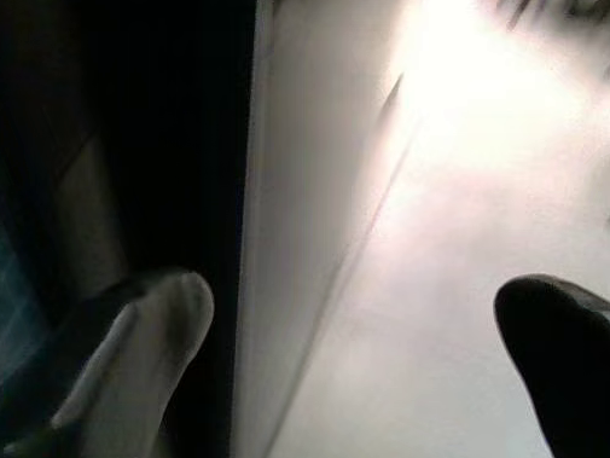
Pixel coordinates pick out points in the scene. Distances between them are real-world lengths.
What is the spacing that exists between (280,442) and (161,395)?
76.2cm

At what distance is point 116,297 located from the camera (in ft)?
0.252

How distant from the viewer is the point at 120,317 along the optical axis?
0.235 ft

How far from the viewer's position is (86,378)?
0.204 ft

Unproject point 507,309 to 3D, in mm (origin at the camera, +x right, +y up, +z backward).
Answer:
(43, -17, -103)

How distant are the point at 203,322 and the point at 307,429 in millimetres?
758

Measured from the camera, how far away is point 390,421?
2.720 feet

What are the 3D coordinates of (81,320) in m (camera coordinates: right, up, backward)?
(-0.033, -0.014, -0.072)

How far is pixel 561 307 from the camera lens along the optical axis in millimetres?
84

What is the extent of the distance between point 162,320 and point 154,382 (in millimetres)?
10

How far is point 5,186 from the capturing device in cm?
12.9

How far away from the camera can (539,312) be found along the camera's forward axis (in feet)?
0.297

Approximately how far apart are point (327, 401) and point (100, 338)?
0.824 metres

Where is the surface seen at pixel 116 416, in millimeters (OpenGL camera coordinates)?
(-26, -26, -67)

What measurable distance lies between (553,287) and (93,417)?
0.256 ft

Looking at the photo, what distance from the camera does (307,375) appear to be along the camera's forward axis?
86.6 centimetres

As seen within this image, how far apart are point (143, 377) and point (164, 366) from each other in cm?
1.1

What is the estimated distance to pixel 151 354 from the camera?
7.9cm
